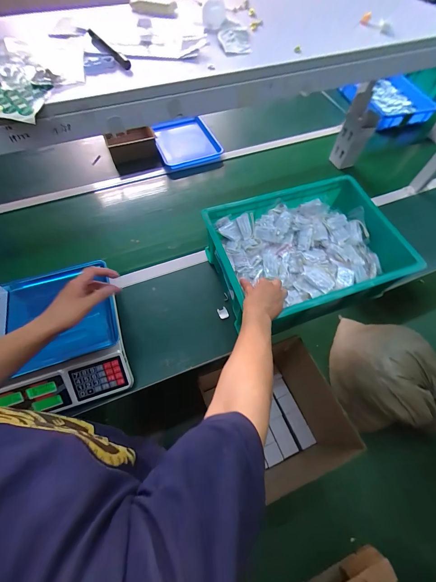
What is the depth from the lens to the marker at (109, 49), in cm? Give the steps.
Opposite edges: (87, 32), (131, 67)
True size across the view ~ 9.9 cm
Size in pixels = sqrt((131 - 87)**2 + (67 - 32)**2) = 56 px
Focal length ~ 250 px
Depth = focal length * true size / size in pixels = 250 * 9.9 / 56 = 44.2 cm
